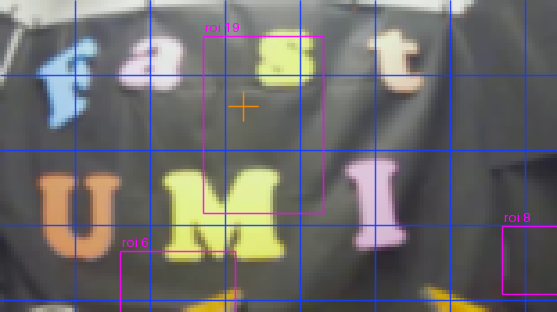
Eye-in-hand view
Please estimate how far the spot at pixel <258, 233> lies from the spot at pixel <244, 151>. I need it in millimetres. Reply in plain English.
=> Around 273 mm.
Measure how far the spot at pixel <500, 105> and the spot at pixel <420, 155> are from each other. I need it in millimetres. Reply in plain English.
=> Around 341 mm, point to point.
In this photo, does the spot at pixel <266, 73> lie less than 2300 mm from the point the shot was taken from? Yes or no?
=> yes
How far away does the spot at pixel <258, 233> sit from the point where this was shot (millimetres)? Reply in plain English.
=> Looks like 914 mm.
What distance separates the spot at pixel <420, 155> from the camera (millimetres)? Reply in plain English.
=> Looks like 967 mm.
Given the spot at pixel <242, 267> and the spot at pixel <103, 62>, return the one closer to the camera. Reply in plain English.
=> Closer: the spot at pixel <242, 267>
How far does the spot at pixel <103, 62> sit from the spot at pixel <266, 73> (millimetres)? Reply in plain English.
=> Close to 593 mm.
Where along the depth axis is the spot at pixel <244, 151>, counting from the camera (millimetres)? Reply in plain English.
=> It's 979 mm away.
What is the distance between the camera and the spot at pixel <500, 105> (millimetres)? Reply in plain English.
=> It's about 894 mm away.
